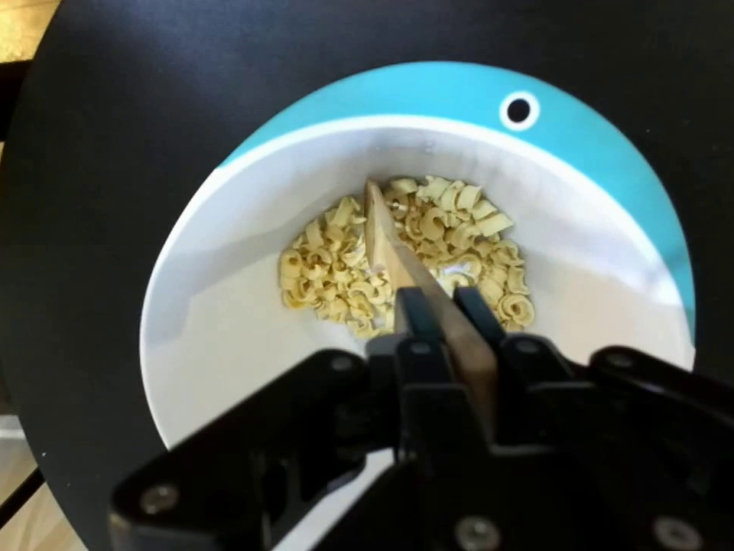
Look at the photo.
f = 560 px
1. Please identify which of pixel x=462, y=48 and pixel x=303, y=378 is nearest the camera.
pixel x=303, y=378
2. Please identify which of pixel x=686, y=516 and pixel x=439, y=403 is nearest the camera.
pixel x=686, y=516
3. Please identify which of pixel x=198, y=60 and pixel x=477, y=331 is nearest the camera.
pixel x=477, y=331
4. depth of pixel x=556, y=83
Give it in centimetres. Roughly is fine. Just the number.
37
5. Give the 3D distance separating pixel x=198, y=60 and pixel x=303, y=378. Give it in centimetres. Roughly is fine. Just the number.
35
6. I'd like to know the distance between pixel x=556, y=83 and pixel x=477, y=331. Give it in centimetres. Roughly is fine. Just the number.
28
